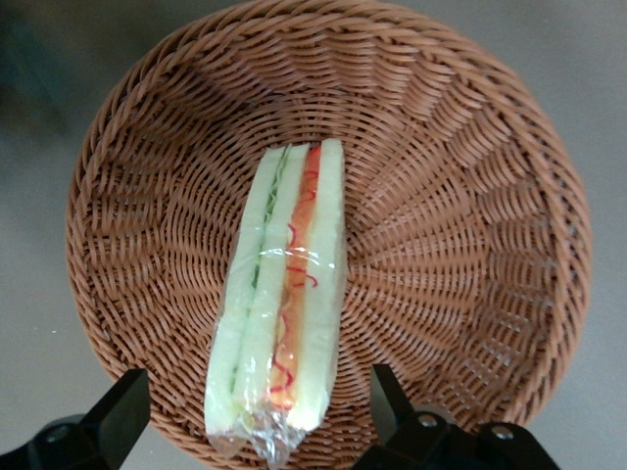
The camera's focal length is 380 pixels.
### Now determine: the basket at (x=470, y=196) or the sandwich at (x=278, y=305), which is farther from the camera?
The basket

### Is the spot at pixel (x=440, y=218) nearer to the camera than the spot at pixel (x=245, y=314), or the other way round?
The spot at pixel (x=245, y=314)

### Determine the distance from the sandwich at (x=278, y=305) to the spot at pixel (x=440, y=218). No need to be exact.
About 12 cm

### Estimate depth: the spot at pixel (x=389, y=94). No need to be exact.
About 21 cm

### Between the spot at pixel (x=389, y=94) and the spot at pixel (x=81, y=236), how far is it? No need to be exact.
About 20 cm

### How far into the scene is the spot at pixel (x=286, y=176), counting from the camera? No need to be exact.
About 21 cm

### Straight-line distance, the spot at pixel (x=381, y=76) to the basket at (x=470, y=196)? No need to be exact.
About 9 cm

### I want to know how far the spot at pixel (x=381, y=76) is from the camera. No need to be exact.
About 20 cm

